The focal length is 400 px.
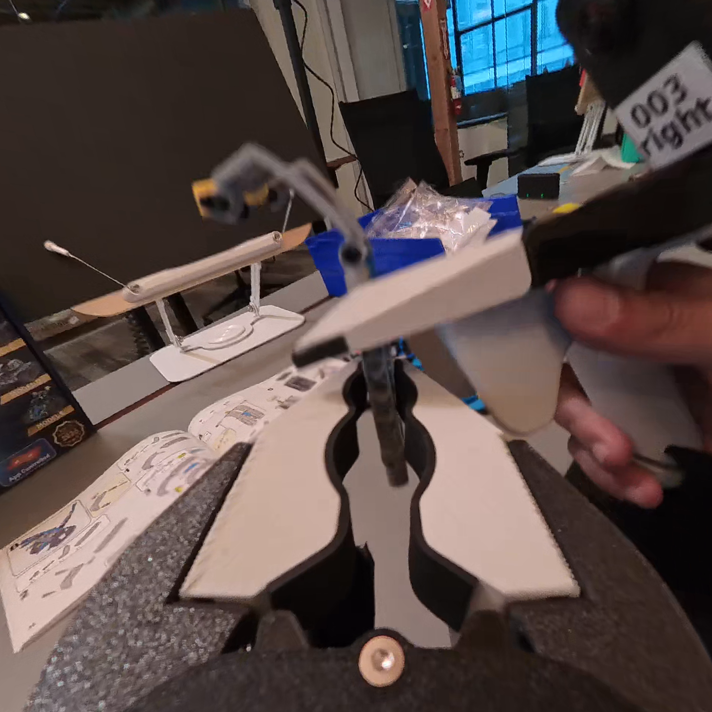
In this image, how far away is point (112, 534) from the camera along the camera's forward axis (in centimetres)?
32.3

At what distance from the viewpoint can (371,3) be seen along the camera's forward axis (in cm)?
506.3

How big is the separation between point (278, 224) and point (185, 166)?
0.414 ft

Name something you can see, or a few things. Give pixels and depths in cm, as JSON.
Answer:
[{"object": "brick assembly", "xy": [234, 180], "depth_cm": 11.3}]

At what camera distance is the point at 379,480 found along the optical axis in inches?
12.21

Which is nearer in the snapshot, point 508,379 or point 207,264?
point 508,379

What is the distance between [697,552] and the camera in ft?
0.586

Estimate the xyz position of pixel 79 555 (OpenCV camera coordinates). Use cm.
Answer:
(-21.4, 15.8, 31.6)

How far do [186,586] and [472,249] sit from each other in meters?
0.098

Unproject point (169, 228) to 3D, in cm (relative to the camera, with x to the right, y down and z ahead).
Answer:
(-22.7, -15.2, 54.0)

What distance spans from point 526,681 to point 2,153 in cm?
63.5

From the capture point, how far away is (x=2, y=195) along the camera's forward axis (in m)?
0.476

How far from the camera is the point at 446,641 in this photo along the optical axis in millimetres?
191

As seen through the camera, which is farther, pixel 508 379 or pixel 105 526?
pixel 105 526

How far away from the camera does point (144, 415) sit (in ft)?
1.688

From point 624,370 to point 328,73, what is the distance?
5481 mm

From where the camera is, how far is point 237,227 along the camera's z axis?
22.63 inches

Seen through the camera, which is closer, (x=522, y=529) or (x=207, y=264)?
(x=522, y=529)
